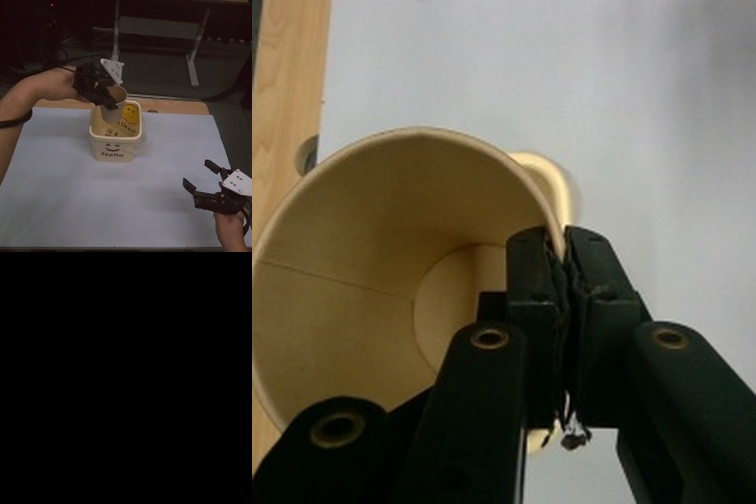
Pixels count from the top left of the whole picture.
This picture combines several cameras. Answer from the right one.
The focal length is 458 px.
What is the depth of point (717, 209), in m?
0.369
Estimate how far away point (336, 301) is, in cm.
14.8
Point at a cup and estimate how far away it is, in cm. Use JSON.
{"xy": [391, 276], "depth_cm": 17.0}
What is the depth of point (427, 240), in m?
0.171
